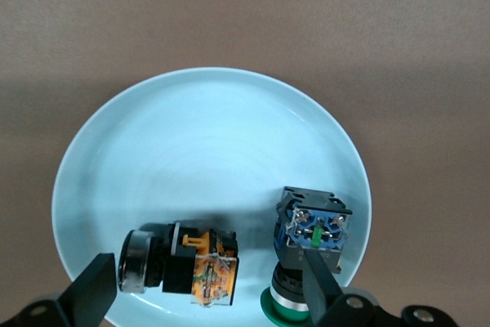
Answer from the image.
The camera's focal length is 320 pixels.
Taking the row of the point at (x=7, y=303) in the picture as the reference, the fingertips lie above it.
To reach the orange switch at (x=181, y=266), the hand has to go left.
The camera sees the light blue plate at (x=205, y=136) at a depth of 0.191 m.
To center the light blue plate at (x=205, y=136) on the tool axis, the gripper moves 0.005 m left and 0.061 m up.
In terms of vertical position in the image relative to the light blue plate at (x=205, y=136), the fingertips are further down.
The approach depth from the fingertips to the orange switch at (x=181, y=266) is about 0.012 m.
